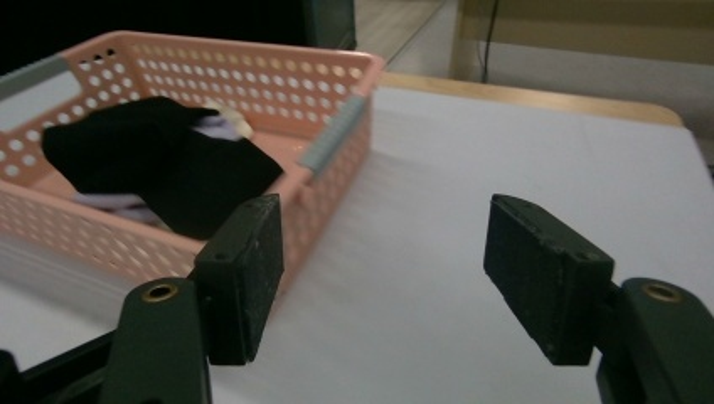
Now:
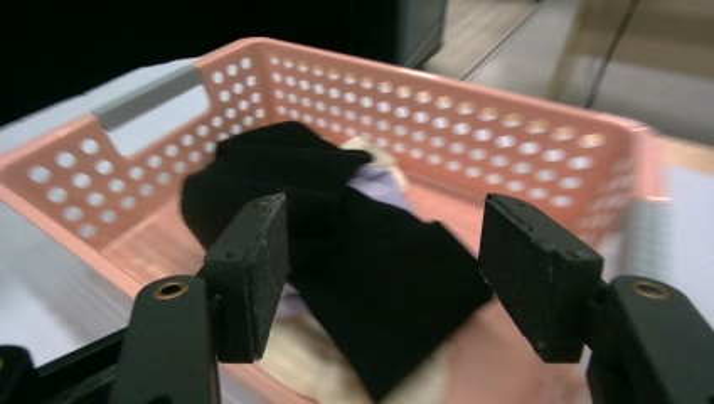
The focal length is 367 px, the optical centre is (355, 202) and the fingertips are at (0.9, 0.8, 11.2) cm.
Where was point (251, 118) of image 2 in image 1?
[126, 100]
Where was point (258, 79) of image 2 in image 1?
[126, 66]
